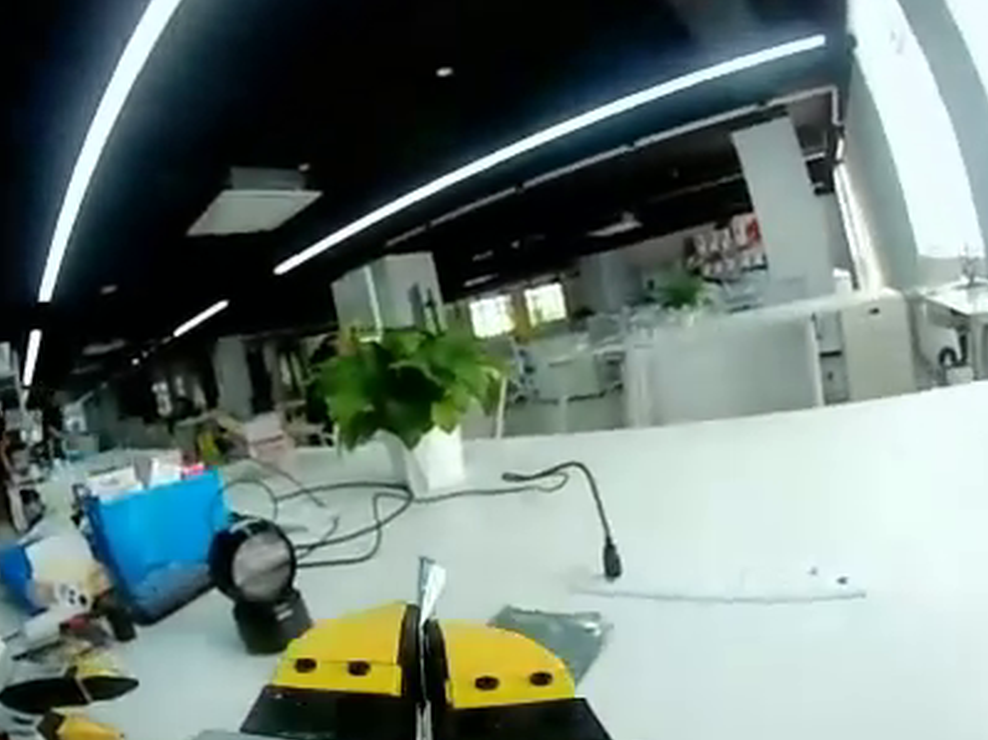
What length does the plant @ 407,384 have? (Unit: cm)

approximately 32.8 cm

would the plant @ 407,384 be more than 30 cm across
(Y/N)

N

